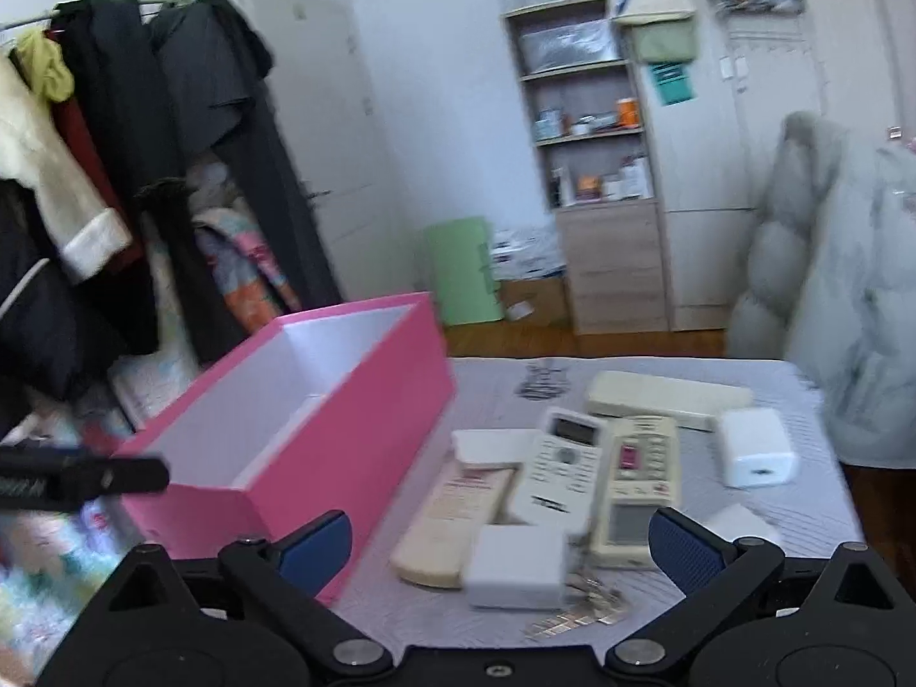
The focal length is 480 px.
- the white adapter block at pixel (518, 568) real width (millimeters): 60
- camera-to-cream remote at pixel (640, 488) distance (millimeters): 314
- real distance the cream remote at pixel (640, 488) to the white charger at pixel (755, 446) (millimeters): 91
- deeper object, the long cream case at pixel (665, 400) vs the beige remote at pixel (451, 523): long cream case
- dist the white remote at pixel (560, 469) to the long cream case at pixel (665, 400) (millimeters): 124
